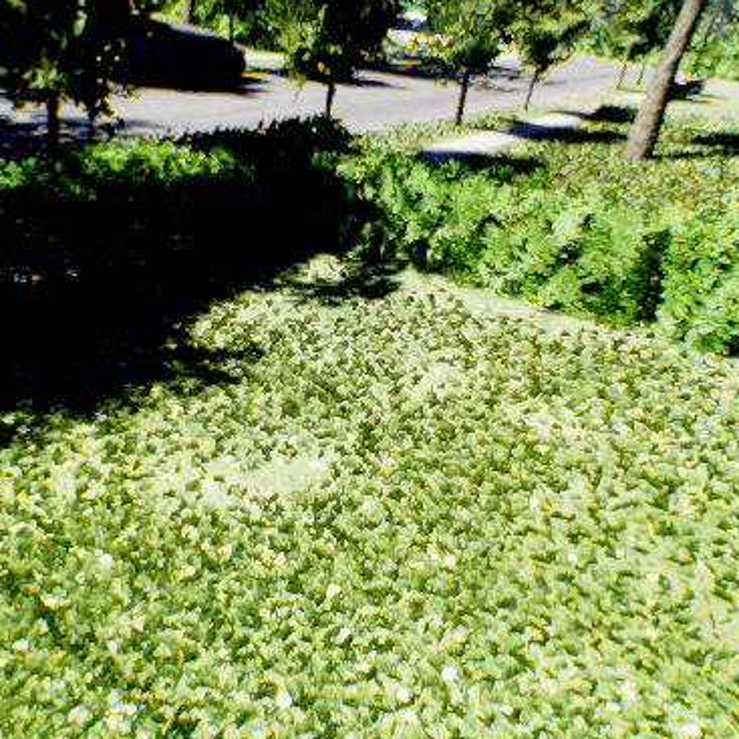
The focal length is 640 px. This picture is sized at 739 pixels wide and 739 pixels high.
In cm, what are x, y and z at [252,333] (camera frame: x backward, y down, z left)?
(-747, -45, 138)

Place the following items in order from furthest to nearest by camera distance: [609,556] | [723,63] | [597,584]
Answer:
1. [723,63]
2. [609,556]
3. [597,584]

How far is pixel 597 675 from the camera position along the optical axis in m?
3.86

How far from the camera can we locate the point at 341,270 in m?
9.45

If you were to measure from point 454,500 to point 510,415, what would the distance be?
1.52 meters

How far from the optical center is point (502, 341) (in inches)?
305

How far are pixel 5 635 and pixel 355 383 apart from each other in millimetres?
3712

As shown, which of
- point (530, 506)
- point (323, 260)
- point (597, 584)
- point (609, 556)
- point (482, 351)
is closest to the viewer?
point (597, 584)

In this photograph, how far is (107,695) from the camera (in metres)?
3.53

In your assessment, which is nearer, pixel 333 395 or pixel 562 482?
pixel 562 482

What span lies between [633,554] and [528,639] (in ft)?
4.09

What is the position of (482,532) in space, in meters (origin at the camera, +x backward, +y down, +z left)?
(-4.81, 1.16, -0.80)

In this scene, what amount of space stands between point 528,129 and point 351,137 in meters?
14.6

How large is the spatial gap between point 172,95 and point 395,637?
2038 centimetres

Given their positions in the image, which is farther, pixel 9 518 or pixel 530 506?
pixel 530 506

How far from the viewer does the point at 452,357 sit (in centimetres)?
729

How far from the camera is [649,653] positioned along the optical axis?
158 inches

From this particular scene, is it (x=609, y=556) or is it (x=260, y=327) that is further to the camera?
(x=260, y=327)

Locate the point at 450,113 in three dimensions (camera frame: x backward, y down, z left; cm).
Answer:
(-2486, -1010, -311)

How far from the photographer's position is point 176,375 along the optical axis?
6.57 meters

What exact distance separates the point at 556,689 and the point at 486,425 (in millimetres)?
2697

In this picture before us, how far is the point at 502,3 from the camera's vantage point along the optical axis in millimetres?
19006

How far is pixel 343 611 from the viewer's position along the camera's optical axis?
4.10 meters
